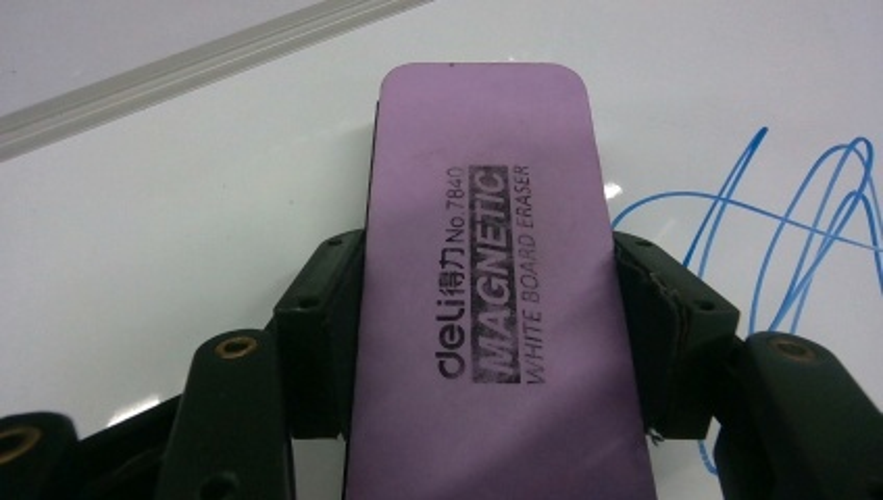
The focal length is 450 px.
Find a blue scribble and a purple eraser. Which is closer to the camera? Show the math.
Blue scribble: pixel (859, 203), depth ≈ 12.8 cm
Purple eraser: pixel (498, 415), depth ≈ 7.2 cm
Comparison: 7.2 < 12.8
Closer to the camera: purple eraser
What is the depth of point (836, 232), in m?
0.124
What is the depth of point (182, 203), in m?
0.132
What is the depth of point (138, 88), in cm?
15.0
